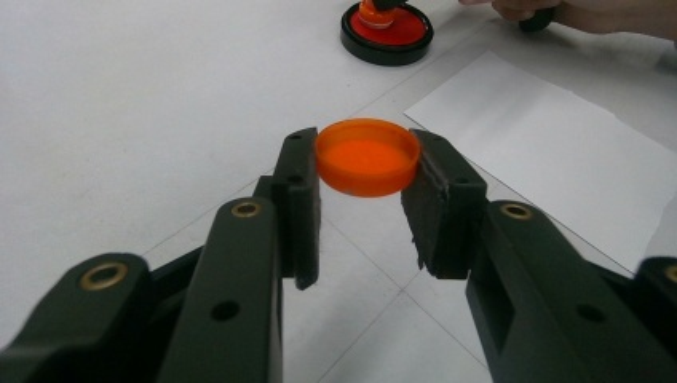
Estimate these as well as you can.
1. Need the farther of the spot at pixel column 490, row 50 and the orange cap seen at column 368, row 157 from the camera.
the spot at pixel column 490, row 50
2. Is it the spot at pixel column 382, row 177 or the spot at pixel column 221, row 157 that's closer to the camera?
the spot at pixel column 382, row 177
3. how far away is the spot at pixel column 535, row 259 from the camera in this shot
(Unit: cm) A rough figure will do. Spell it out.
six centimetres
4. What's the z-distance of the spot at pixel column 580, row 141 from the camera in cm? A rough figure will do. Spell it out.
twenty-two centimetres
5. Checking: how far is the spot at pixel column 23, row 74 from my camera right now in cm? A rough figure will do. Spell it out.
twenty-two centimetres
